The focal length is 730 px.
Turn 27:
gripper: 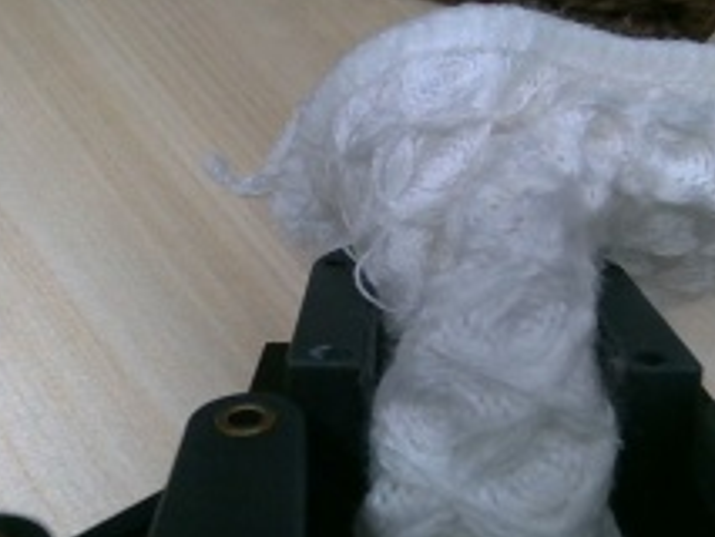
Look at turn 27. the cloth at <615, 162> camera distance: 8.3 cm
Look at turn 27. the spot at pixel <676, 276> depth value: 10.2 cm
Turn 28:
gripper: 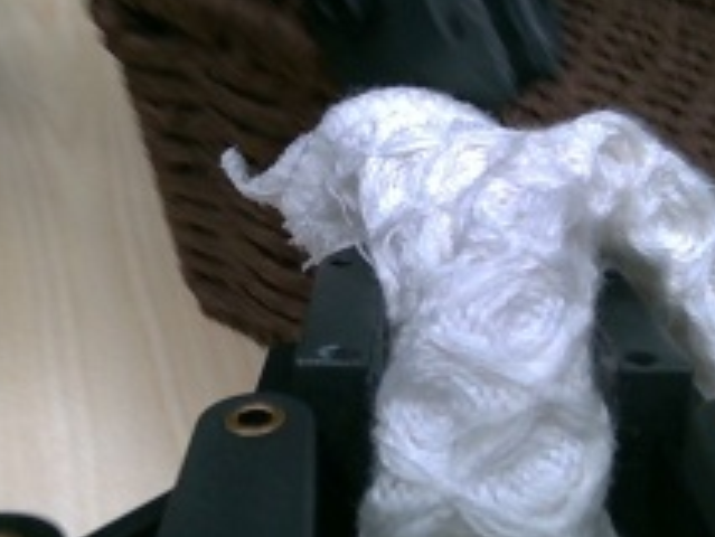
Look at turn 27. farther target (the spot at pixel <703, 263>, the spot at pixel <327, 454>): the spot at pixel <703, 263>
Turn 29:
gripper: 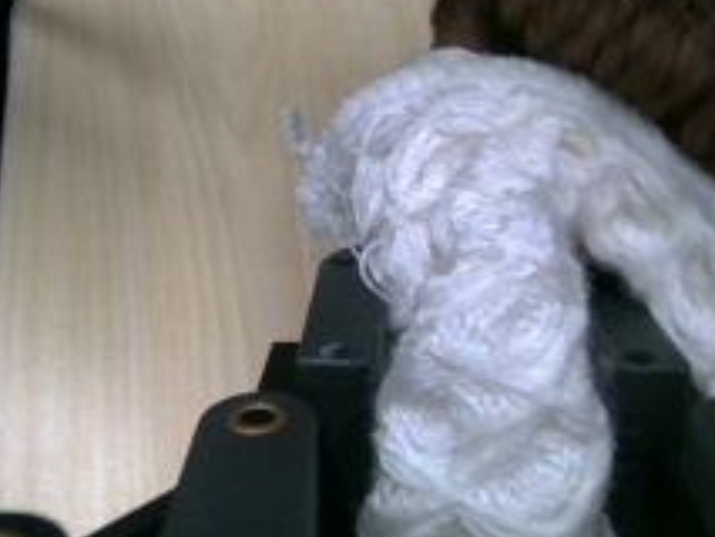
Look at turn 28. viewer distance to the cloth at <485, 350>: 7.2 cm
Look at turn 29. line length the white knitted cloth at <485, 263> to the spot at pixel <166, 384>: 11.9 cm
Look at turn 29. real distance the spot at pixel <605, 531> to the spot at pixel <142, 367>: 13.0 cm
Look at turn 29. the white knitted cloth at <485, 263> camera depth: 7.8 cm
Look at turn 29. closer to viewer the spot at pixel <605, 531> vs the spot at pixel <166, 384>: the spot at pixel <605, 531>
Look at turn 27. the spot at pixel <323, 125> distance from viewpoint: 9.4 cm
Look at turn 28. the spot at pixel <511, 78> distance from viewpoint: 8.7 cm
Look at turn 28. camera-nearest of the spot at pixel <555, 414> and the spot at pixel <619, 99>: the spot at pixel <555, 414>
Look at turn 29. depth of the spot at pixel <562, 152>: 8.3 cm
